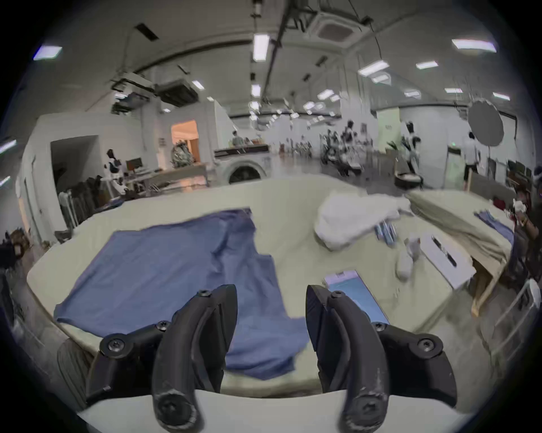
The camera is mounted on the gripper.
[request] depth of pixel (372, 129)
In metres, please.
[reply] 5.192 metres
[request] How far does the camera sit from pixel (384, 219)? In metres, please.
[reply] 0.441 metres
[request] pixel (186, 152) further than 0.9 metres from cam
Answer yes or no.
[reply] Yes
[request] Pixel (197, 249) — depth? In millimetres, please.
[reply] 410 millimetres
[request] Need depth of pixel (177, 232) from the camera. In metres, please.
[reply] 0.500 metres
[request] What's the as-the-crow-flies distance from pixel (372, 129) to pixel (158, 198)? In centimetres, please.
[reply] 743.9 centimetres
